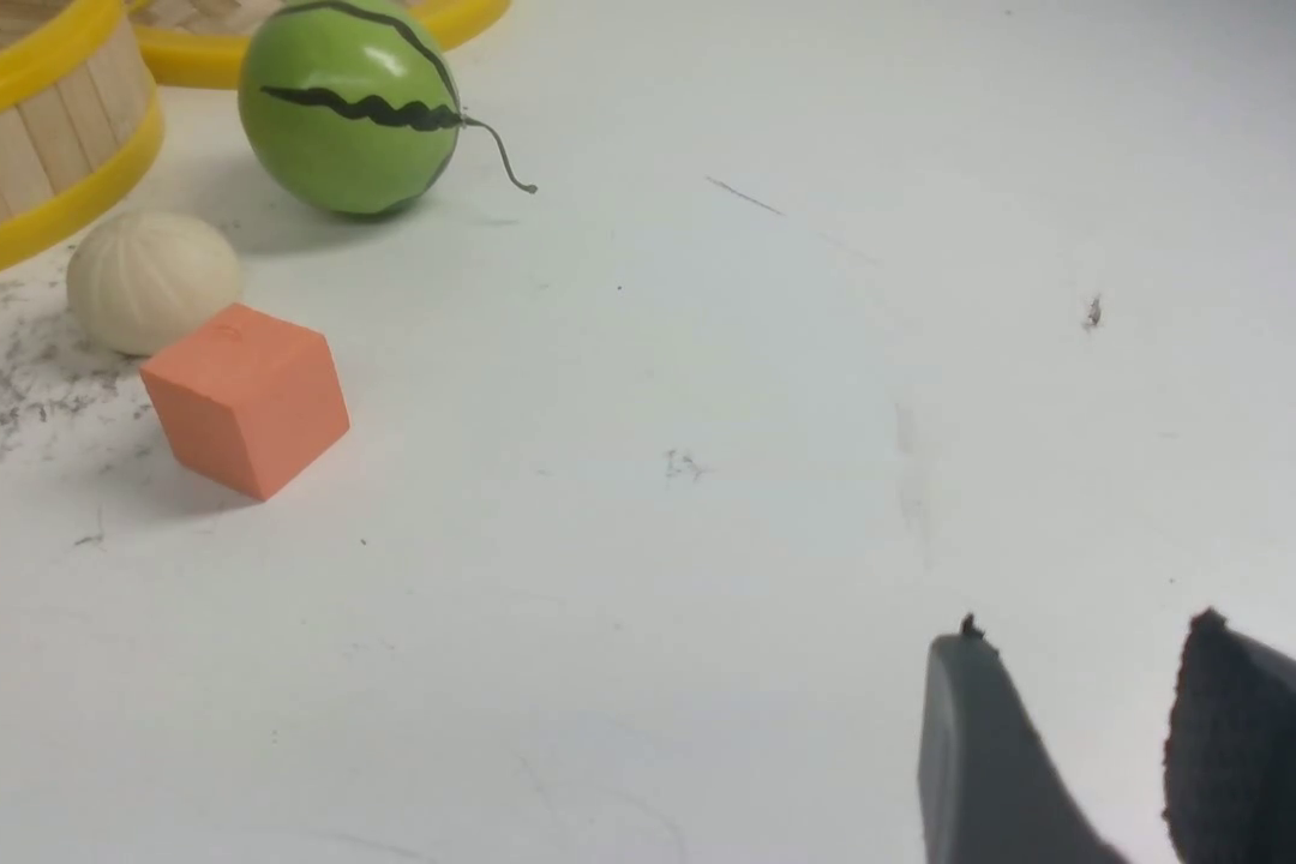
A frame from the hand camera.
The real width of the cube seen at (243, 388) is roughly 5.4 cm.
